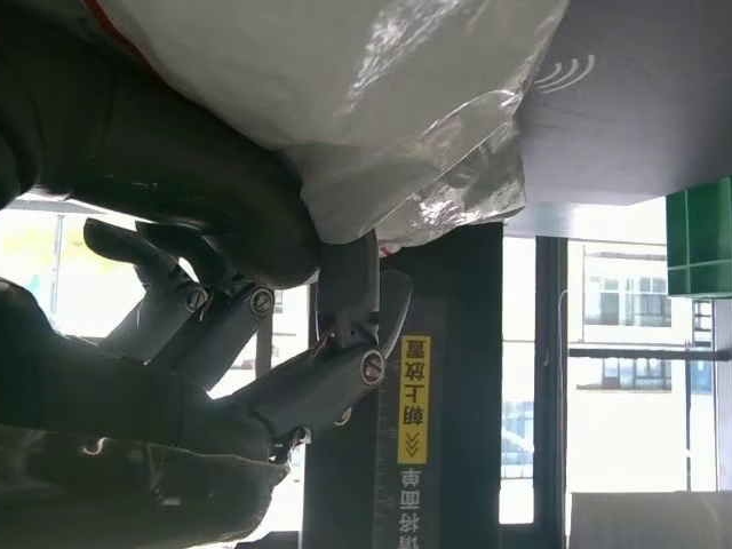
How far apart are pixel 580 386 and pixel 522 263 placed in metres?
0.908

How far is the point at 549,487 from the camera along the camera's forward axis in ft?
10.331

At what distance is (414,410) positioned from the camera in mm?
363

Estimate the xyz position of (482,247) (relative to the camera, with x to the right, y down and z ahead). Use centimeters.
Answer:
(8.8, -2.0, 38.1)

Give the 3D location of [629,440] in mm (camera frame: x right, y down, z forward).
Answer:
(1748, 1108, 3329)

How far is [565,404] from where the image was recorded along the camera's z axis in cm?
327.0

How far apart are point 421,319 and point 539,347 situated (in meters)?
3.233

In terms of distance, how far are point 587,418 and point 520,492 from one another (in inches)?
26.33

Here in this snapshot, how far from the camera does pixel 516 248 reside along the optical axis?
3447 mm

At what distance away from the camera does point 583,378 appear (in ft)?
11.086

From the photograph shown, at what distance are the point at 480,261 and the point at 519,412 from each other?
125.38 inches

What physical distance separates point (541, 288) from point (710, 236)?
3.138 meters

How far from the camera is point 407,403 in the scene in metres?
0.363

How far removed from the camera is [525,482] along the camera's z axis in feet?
10.513

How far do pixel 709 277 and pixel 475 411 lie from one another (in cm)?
22.9

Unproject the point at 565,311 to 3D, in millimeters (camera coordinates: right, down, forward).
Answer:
(1346, 253, 3397)

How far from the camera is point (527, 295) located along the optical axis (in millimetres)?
3419

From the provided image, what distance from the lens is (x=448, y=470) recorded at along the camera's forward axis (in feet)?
1.195
